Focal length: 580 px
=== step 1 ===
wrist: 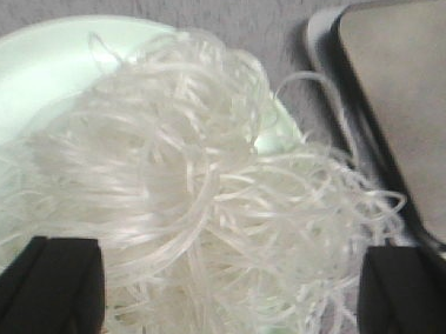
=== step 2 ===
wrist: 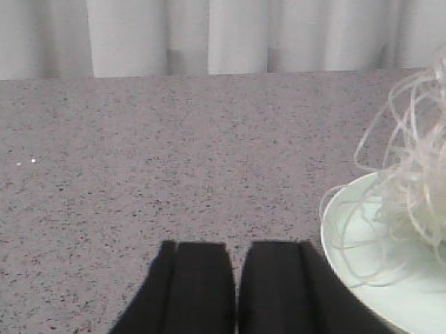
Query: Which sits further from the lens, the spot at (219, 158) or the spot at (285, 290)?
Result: the spot at (219, 158)
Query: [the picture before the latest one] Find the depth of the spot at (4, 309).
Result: about 89mm
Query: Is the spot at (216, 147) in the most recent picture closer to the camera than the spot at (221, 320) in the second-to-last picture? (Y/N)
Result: N
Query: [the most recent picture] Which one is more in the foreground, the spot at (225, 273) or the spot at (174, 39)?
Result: the spot at (225, 273)
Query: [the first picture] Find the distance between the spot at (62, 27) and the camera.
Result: about 269mm
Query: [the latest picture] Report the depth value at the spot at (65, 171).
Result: about 484mm
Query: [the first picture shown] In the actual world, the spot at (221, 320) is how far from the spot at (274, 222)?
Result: about 46mm
